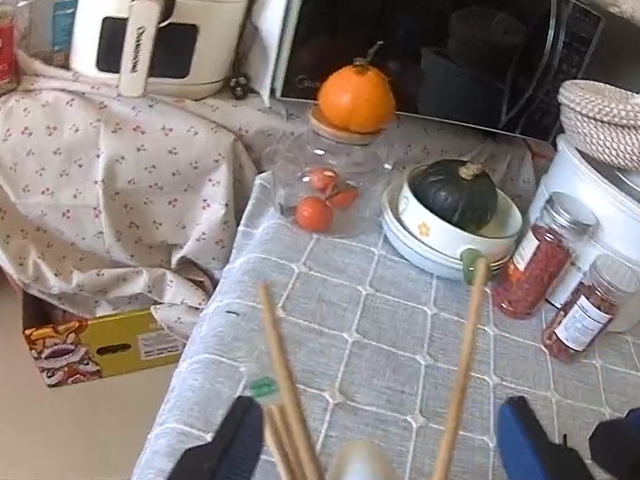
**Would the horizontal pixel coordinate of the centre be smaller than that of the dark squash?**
yes

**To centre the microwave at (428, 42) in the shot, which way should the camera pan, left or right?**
right

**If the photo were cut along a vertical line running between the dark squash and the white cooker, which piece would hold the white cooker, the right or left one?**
right

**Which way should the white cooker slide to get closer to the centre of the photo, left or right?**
left

